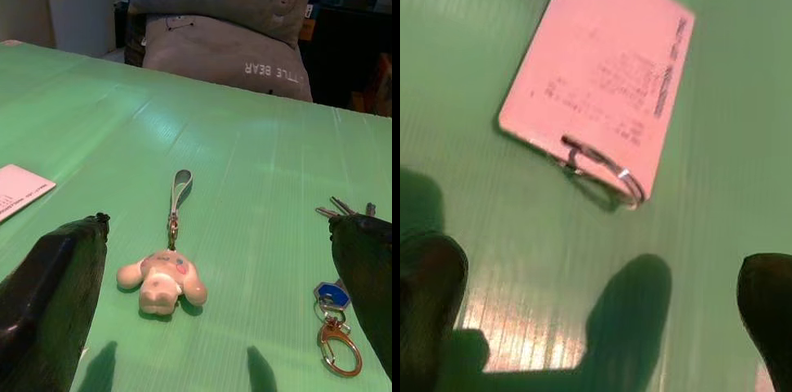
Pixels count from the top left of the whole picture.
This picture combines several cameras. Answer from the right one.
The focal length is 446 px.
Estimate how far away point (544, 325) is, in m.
0.12
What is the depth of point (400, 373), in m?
0.07
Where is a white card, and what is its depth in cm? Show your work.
Pixel: (598, 72)
Edge pixels: (532, 41), (673, 106)
Span in pixels = sqrt((673 - 532)^2 + (106 - 41)^2) = 155 px
True span: about 5.0 cm
Distance = focal length * true span / span in pixels = 446 * 5.0 / 155 = 14.4 cm
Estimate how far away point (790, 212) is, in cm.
16.3
